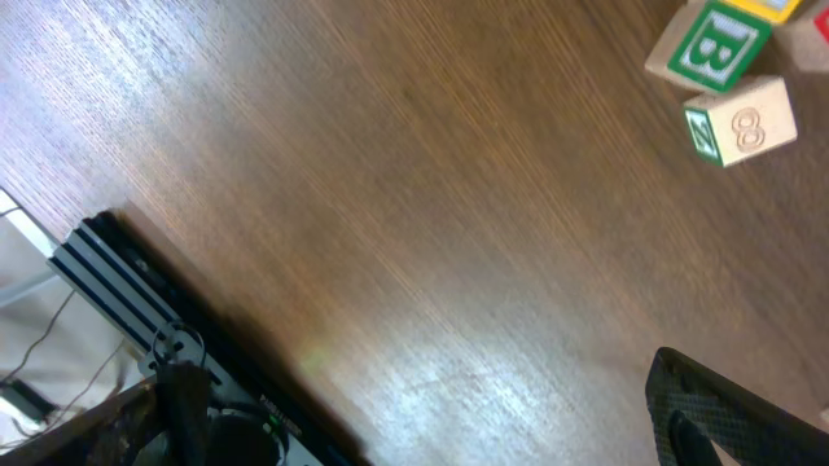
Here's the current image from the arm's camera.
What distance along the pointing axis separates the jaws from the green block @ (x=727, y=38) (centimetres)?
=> 12.6 cm.
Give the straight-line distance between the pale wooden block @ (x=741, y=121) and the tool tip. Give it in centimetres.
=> 19.5 cm.
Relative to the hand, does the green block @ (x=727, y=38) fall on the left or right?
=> Right.
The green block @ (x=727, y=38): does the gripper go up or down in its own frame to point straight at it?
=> Up.
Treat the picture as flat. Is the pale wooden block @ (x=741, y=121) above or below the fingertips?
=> Above.
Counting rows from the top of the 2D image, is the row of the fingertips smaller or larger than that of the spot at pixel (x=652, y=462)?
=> Smaller.
